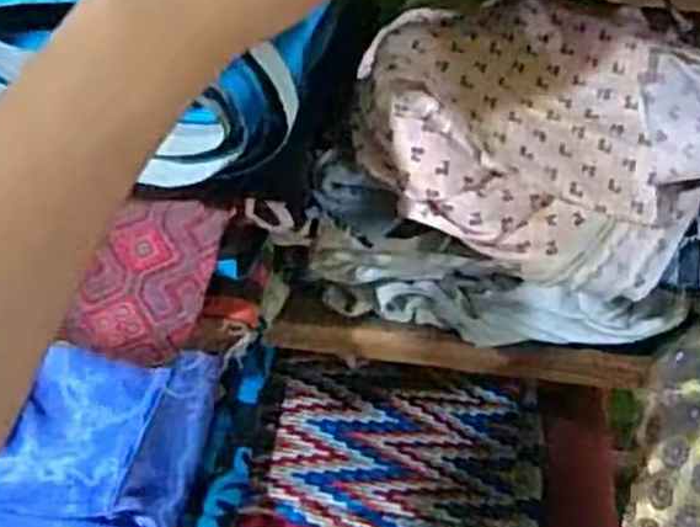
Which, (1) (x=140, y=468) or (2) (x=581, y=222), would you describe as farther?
(1) (x=140, y=468)

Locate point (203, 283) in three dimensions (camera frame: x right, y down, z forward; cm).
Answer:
(-6.9, 1.0, 43.3)

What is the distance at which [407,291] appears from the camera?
1.691ft

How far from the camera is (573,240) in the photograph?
15.58 inches

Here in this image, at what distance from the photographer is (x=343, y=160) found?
1.361ft

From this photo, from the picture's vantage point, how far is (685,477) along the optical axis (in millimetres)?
436

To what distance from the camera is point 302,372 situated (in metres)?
0.623

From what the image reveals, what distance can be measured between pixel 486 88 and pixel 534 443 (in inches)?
12.26

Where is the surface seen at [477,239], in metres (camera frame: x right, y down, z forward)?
(0.056, -0.011, 0.392)

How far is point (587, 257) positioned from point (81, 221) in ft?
0.727

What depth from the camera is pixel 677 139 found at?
40.3cm

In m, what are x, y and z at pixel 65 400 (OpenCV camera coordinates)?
(-0.168, 0.082, 0.548)

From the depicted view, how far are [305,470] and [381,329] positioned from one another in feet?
0.377

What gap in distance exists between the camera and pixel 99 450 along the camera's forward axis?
53.6 centimetres

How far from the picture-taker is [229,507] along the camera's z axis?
54.2 centimetres

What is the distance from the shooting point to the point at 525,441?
628 mm

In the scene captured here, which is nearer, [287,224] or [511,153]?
[511,153]

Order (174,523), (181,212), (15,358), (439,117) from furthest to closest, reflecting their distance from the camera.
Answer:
1. (174,523)
2. (181,212)
3. (439,117)
4. (15,358)

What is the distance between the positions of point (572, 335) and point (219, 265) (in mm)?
200

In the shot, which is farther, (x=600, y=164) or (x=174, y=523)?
(x=174, y=523)

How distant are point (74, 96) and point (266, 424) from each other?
14.43 inches

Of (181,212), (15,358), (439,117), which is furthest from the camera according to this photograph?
(181,212)

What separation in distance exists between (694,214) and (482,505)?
26.7 cm
